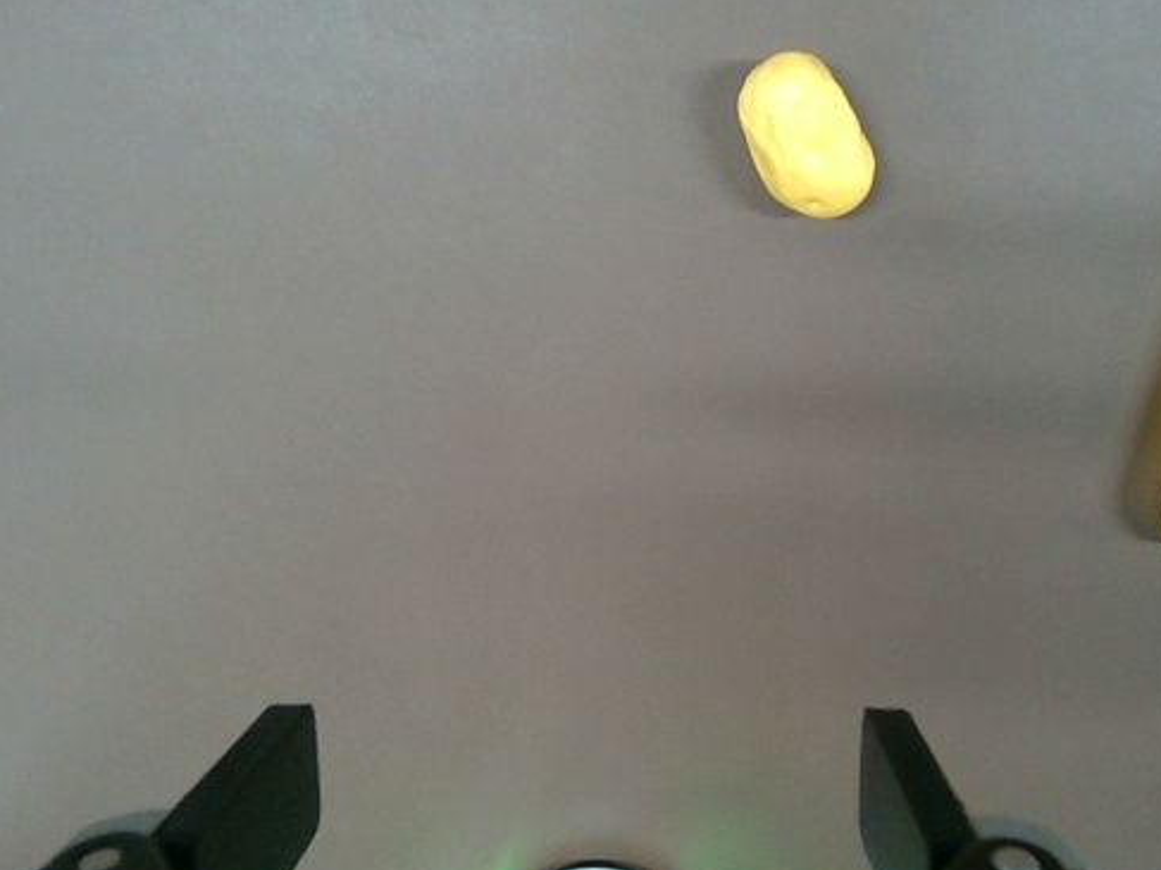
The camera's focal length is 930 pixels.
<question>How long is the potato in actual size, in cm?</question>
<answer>8.9</answer>
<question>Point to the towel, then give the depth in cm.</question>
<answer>Towel not visible</answer>
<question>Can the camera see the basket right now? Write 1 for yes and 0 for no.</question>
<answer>0</answer>
